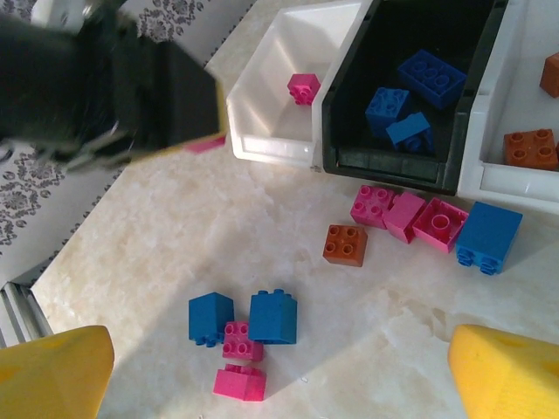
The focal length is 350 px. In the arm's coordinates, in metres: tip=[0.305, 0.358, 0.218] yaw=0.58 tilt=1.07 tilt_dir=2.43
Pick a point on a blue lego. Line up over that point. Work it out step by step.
Blue lego: pixel (486, 236)
Spot straight below the gripper: (407, 391)
Gap right in the image ≈ 0.079 m
Gap up in the image ≈ 0.093 m
Image right, in the arm's axes = (cos(yaw), sin(yaw)) = (cos(0.58), sin(0.58)) = (0.836, 0.548)
Image up, in the arm's axes = (-sin(yaw), cos(yaw)) = (-0.548, 0.836)
Move = gap right × image right + gap up × image up = 0.079 × (0.836, 0.548) + 0.093 × (-0.548, 0.836) = (0.015, 0.121) m
New position = tip + move = (0.305, 0.358) + (0.015, 0.121) = (0.320, 0.479) m
Length of the move = √(0.015² + 0.121²) = 0.122 m
Lined up before moving (within 0.02 m)? 0.122 ≥ 0.02, so no
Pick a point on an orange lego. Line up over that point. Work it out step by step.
Orange lego: pixel (347, 244)
Spot straight below the gripper: (407, 391)
Gap right in the image ≈ -0.024 m
Gap up in the image ≈ 0.114 m
Image right, in the arm's axes = (cos(yaw), sin(yaw)) = (cos(0.58), sin(0.58)) = (0.836, 0.548)
Image up, in the arm's axes = (-sin(yaw), cos(yaw)) = (-0.548, 0.836)
Move = gap right × image right + gap up × image up = -0.024 × (0.836, 0.548) + 0.114 × (-0.548, 0.836) = (-0.083, 0.082) m
New position = tip + move = (0.305, 0.358) + (-0.083, 0.082) = (0.222, 0.440) m
Length of the move = √((-0.083)² + 0.082²) = 0.117 m
Lined up before moving (within 0.02 m)? 0.117 ≥ 0.02, so no
